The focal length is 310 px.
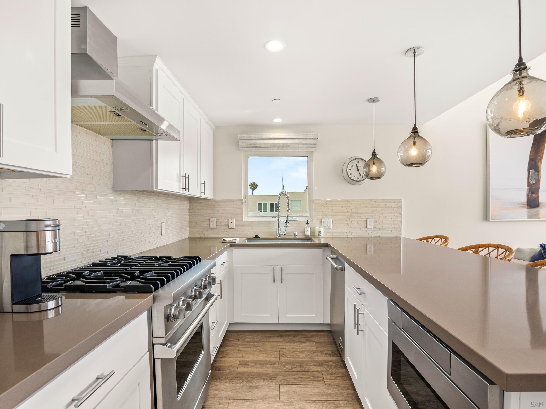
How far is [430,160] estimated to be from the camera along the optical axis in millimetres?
3776

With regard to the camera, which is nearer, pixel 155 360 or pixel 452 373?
pixel 452 373

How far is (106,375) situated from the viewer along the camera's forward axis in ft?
2.88

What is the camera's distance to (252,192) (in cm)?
386

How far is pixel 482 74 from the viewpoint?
7.46 feet

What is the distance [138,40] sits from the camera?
1.78 metres

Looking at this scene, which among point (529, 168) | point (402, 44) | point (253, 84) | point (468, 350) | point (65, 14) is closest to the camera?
point (468, 350)

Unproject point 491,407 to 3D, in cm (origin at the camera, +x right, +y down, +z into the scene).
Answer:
(46, 43, 65)

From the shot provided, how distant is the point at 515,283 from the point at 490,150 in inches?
118

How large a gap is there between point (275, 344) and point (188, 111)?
216cm

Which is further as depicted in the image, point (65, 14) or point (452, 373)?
point (65, 14)

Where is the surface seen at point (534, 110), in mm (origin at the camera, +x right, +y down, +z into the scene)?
(1098, -396, 1294)

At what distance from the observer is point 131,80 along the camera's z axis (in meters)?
1.92

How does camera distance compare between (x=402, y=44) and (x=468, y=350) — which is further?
(x=402, y=44)

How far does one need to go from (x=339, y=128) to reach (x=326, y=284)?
1.90 m

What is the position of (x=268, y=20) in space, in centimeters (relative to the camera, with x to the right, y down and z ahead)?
(-2, -96, 161)

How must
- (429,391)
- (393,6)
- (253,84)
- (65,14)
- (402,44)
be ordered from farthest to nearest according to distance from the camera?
(253,84), (402,44), (393,6), (65,14), (429,391)

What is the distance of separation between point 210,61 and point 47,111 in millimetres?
1260

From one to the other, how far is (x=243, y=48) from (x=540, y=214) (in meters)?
3.95

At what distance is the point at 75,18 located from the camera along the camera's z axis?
4.73ft

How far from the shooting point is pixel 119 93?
1205mm

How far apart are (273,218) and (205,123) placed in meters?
1.37

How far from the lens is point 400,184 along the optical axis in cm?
373
